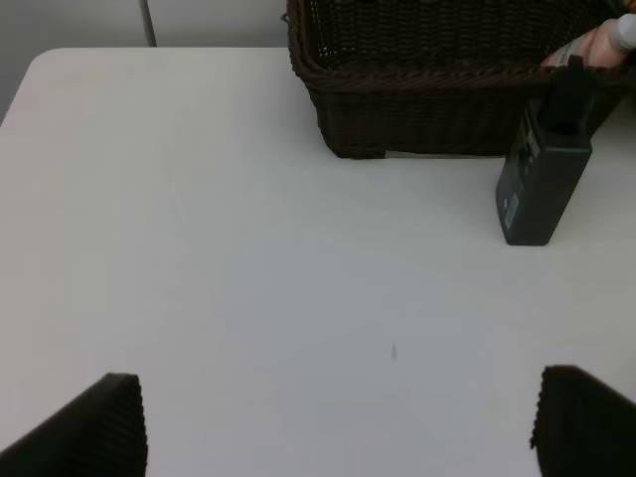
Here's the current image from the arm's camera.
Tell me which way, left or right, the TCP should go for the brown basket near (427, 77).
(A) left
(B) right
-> B
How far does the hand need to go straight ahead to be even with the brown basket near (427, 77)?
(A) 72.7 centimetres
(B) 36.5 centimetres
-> B
